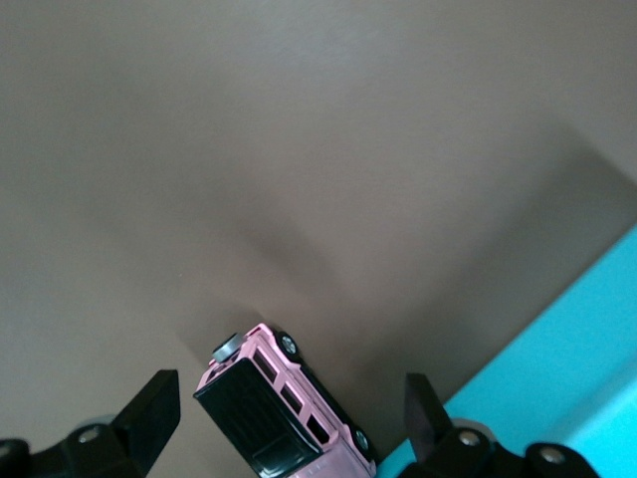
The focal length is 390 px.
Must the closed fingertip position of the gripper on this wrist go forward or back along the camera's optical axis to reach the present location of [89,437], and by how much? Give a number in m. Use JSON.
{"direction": "back", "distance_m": 0.060}

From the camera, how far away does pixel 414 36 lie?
225 mm

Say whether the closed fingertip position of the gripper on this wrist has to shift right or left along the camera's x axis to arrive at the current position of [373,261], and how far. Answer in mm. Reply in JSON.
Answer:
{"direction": "right", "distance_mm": 44}

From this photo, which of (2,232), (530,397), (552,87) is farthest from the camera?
(2,232)

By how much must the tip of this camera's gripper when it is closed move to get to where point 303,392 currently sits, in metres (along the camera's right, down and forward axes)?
(0.000, 0.033, 0.070)

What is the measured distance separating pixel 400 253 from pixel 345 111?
0.310 feet

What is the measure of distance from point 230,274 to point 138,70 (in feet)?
0.482

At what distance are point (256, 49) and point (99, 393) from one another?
10.62 inches

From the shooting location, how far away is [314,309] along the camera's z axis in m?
0.255

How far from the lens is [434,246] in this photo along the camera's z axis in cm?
23.9

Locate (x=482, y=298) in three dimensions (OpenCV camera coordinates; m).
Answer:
(0.100, 0.036, 0.239)

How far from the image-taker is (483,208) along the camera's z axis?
0.232m

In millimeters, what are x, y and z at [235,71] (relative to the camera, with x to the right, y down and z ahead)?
(-54, -107, 242)

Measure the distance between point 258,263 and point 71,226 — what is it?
13.9 centimetres

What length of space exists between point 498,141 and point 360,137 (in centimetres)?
8.1

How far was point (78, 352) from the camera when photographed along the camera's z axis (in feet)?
0.931

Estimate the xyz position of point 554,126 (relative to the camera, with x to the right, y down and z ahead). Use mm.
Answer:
(135, -66, 221)

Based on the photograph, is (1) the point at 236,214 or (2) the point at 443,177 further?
(1) the point at 236,214

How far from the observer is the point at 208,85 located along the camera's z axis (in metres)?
0.245

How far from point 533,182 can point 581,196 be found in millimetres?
28

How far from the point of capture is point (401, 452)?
0.255 m

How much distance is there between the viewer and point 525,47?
0.218 m

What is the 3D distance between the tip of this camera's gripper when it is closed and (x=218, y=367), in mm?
86

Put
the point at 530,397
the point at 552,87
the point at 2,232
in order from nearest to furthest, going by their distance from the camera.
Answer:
the point at 552,87 → the point at 530,397 → the point at 2,232

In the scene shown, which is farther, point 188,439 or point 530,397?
point 188,439

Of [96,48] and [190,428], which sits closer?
[96,48]

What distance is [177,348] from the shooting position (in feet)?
0.893
